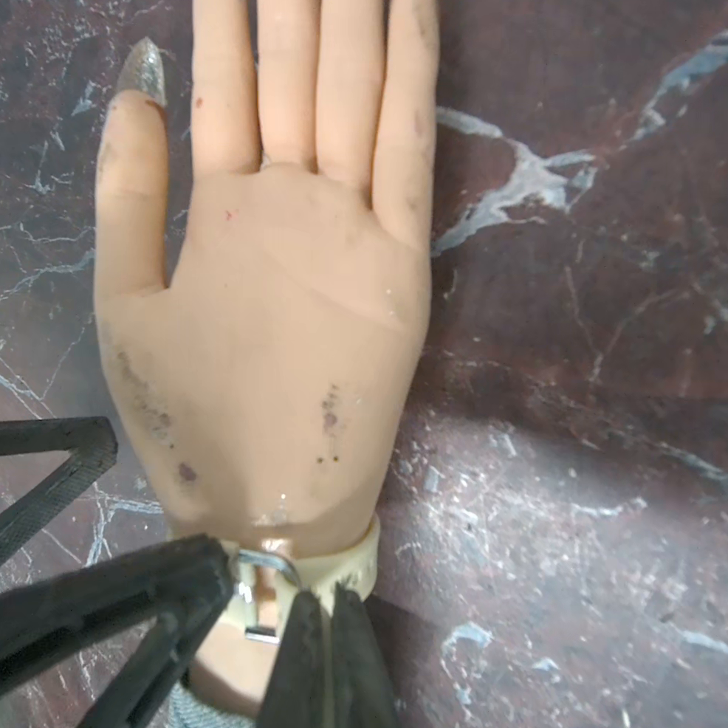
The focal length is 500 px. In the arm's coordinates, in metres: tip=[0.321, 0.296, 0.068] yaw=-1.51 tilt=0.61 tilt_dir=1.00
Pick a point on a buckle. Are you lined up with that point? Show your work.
Buckle: at (267, 564)
Spot straight below the gripper: (421, 498)
Offset right in the picture ≈ -0.022 m
Offset up in the picture ≈ -0.003 m
Picture right, in the arm's axes = (cos(yaw), sin(yaw)) = (cos(-1.51), sin(-1.51)) = (0.061, -0.998)
Picture up, in the arm's axes = (-sin(yaw), cos(yaw)) = (0.998, 0.061)
Move = offset right × picture right + offset up × picture up = -0.022 × (0.061, -0.998) + (-0.003) × (0.998, 0.061) = (-0.004, 0.022) m
Goal = tip + move = (0.321, 0.296) + (-0.004, 0.022) = (0.317, 0.318) m
Distance to move = √((-0.004)² + 0.022²) = 0.022 m
Lined up (within 0.02 m)? 0.022 ≥ 0.02, so no
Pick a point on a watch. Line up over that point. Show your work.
Watch: at (353, 561)
Spot straight below the gripper: (421, 498)
Offset right in the picture ≈ -0.007 m
Offset up in the picture ≈ -0.005 m
Picture right, in the arm's axes = (cos(yaw), sin(yaw)) = (cos(-1.51), sin(-1.51)) = (0.061, -0.998)
Picture up, in the arm's axes = (-sin(yaw), cos(yaw)) = (0.998, 0.061)
Move = offset right × picture right + offset up × picture up = -0.007 × (0.061, -0.998) + (-0.005) × (0.998, 0.061) = (-0.005, 0.007) m
Goal = tip + move = (0.321, 0.296) + (-0.005, 0.007) = (0.316, 0.303) m
Distance to move = √((-0.005)² + 0.007²) = 0.009 m
Already lined up (within 0.02 m)? 0.009 < 0.02, so yes
